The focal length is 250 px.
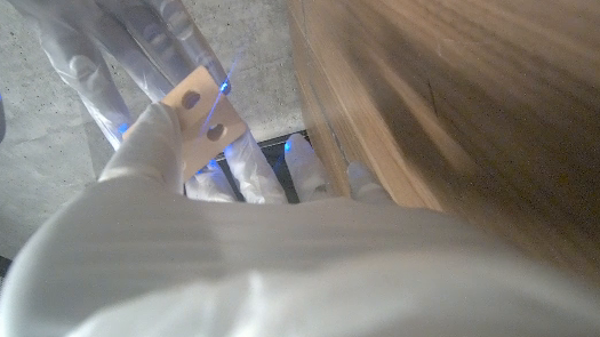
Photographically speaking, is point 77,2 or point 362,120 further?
point 362,120

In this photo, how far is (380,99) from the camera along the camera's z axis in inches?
9.55

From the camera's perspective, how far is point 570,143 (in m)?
0.099

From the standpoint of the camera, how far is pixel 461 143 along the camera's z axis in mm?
151

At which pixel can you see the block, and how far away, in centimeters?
[198, 117], 13.3 centimeters

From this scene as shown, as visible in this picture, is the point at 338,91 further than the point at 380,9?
Yes

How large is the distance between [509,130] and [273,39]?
2.334 feet

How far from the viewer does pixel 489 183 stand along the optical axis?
0.137 meters

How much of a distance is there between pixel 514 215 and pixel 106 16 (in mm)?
259

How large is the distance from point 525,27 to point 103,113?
0.216 meters

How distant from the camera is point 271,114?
2.931 ft

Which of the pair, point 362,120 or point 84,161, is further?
point 84,161

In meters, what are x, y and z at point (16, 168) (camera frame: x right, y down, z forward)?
(-0.976, -0.002, 0.763)

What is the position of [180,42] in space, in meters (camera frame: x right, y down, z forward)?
(-0.092, -0.087, 0.190)

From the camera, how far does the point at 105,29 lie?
0.166 meters

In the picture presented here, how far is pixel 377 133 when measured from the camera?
267 mm

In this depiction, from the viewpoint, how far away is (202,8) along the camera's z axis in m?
0.641

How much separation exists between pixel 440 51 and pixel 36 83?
93.6 centimetres
